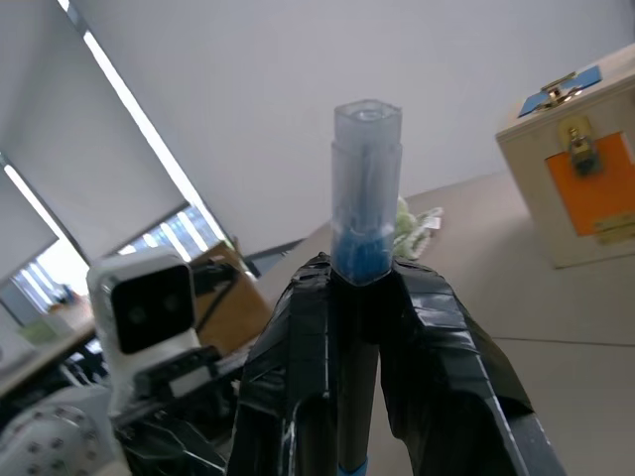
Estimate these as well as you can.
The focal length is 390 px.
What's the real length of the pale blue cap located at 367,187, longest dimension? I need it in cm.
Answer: Looks like 3.4 cm.
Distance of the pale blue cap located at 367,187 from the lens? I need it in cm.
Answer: 7.0 cm or so.
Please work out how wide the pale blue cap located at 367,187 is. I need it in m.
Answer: Something like 0.012 m.
